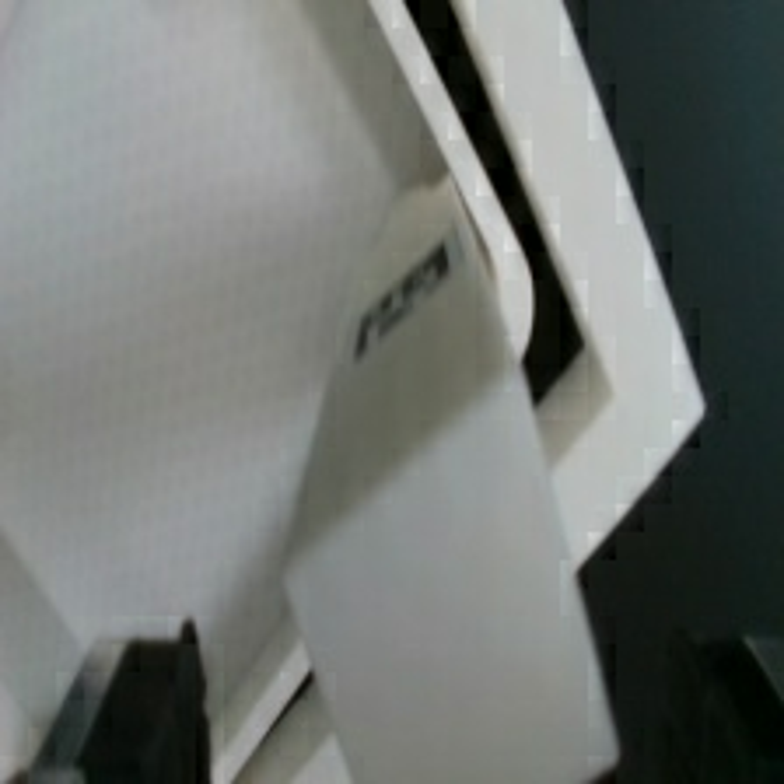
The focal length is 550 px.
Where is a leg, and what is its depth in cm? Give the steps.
Position in the image: (421, 526)
Edge pixels: (297, 533), (545, 471)
Size in pixels = √((545 − 297)² + (533 − 471)²) = 256 px
True size ≈ 3.0 cm
Distance from the camera = focal length × true size / size in pixels = 550 × 3.0 / 256 = 6.4 cm
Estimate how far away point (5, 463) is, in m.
0.202
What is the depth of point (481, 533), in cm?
6.2
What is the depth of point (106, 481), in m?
0.203
